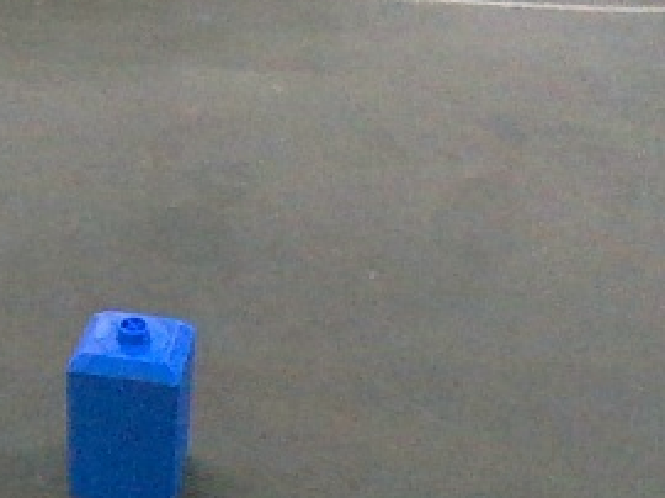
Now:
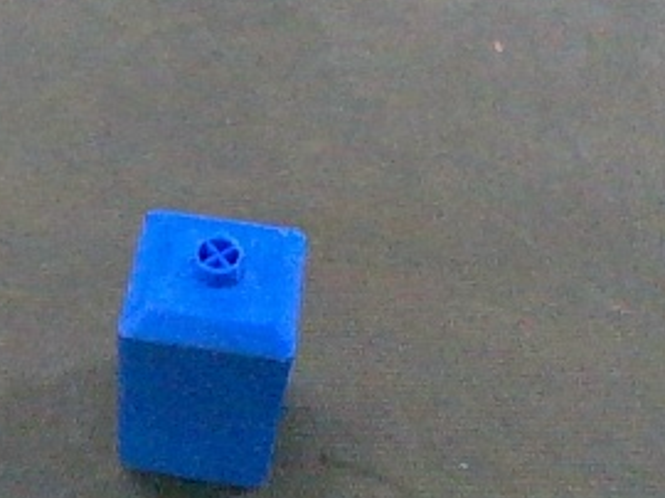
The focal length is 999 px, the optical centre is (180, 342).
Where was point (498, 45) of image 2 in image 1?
[372, 275]
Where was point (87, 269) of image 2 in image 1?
[58, 391]
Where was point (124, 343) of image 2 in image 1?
[71, 379]
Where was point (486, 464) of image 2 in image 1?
out of view
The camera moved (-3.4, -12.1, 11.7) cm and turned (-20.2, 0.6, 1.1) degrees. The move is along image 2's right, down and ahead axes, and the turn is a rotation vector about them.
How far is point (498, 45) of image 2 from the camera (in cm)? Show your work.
Same point in image 1: (372, 275)
Lens distortion: small
Corrected for the turn = (372, 275) rotated by (20.2, -0.6, -1.1) degrees = (373, -107)
Disparity in y = -107 - 45 = -152 px
Pixels from centre = -107 - 342 = -449 px
Depth = (focal length * move down - pixels from centre * move ahead) / disparity = (999 * (-12.1) - (-449) * 11.7) / (-152) = (-12087.9 - (-5253.3)) / (-152) = -6834.6 / (-152) = 45.0 cm
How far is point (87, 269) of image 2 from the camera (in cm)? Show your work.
Same point in image 1: (58, 391)
Lens distortion: small
Corrected for the turn = (58, 391) rotated by (20.2, -0.6, -1.1) degrees = (39, 32)
Disparity in y = 32 - 269 = -237 px
Pixels from centre = 32 - 342 = -310 px
Depth = (focal length * move down - pixels from centre * move ahead) / disparity = (999 * (-12.1) - (-310) * 11.7) / (-237) = (-12087.9 - (-3627)) / (-237) = -8460.9 / (-237) = 35.7 cm
